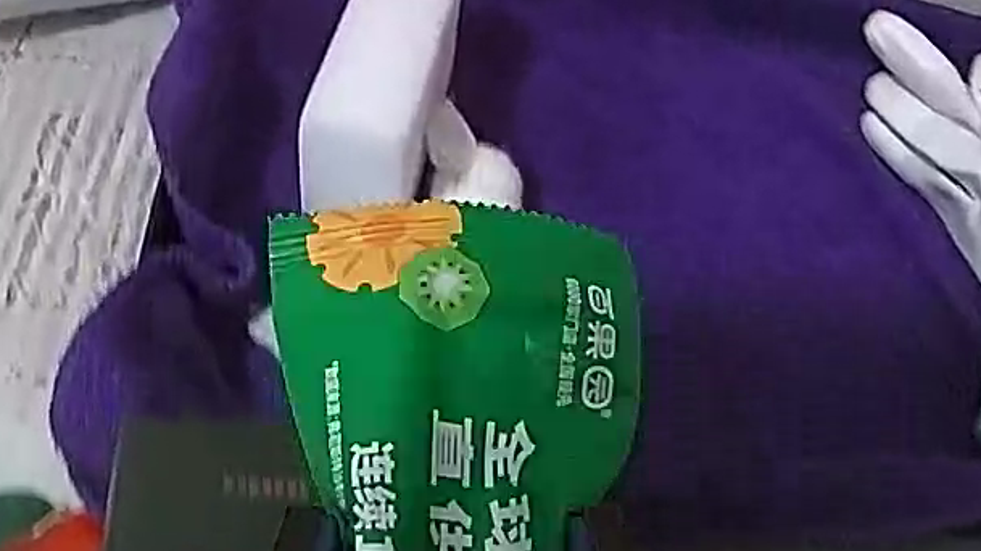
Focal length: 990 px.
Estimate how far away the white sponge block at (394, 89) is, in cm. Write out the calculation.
Physical span ≈ 3.4 cm
Opposite edges: (319, 68), (440, 102)
Apparent span = sqrt((440 - 319)^2 + (102 - 68)^2) = 126 px
Distance from the camera = focal length * physical span / apparent span = 990 * 3.4 / 126 = 26.7 cm
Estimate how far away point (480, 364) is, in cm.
12.8
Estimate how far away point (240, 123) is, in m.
0.289
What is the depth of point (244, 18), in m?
0.304
